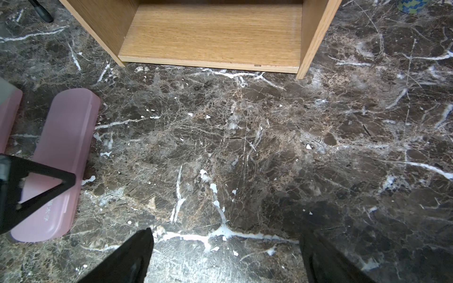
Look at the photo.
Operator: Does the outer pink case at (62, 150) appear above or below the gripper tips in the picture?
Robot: In the picture, the outer pink case at (62, 150) is above the gripper tips.
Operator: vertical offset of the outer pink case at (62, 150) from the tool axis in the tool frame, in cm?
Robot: You'd move 2.7 centimeters down.
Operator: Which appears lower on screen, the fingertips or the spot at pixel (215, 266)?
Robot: In the 2D image, the spot at pixel (215, 266) appears lower than the fingertips.
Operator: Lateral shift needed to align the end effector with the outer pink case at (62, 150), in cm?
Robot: Just about 24.6 centimeters left.
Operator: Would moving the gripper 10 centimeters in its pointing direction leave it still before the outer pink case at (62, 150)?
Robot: Yes
